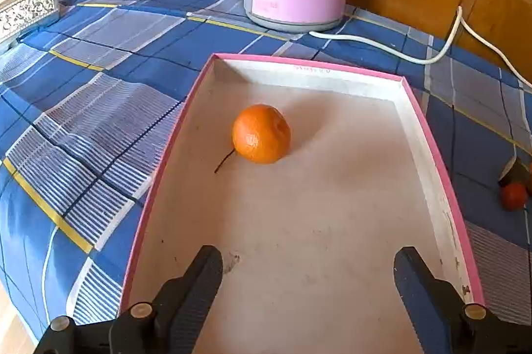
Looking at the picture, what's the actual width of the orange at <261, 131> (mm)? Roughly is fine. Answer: 40
